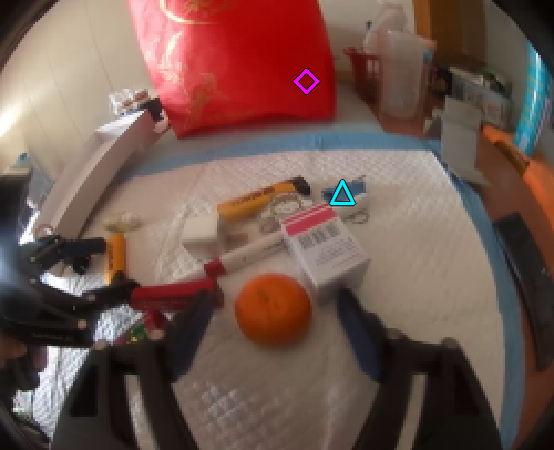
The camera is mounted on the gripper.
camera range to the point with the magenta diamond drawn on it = 8.1 inches
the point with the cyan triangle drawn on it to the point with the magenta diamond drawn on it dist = 6.2 inches
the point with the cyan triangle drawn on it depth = 6.3 inches
